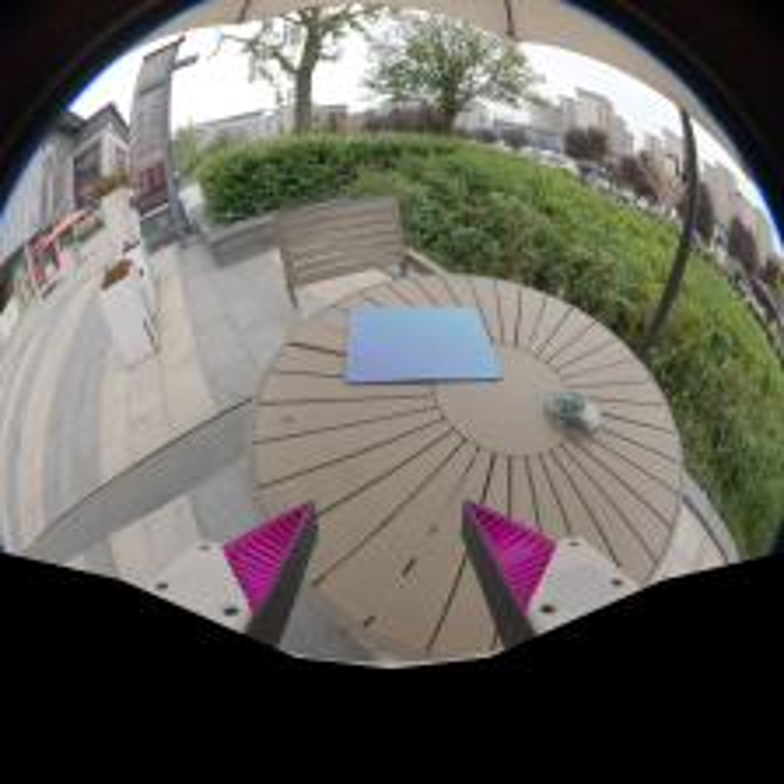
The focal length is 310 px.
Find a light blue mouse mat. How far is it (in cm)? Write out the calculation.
Location: (425, 341)
Opposite edges: (348, 346), (491, 346)
Size in the image = 491 − 348 = 143 px
Physical size ≈ 26.5 cm
Distance from the camera = focal length × physical size ÷ size in the image = 310 × 26.5 ÷ 143 = 57.4 cm
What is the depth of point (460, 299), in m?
0.674
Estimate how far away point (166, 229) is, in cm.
313.3
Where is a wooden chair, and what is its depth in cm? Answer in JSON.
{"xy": [341, 246], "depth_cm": 103.5}
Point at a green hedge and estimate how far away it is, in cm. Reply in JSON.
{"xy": [526, 211], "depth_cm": 170.6}
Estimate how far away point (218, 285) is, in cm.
228.6
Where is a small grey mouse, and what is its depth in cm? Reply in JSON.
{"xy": [575, 414], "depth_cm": 41.2}
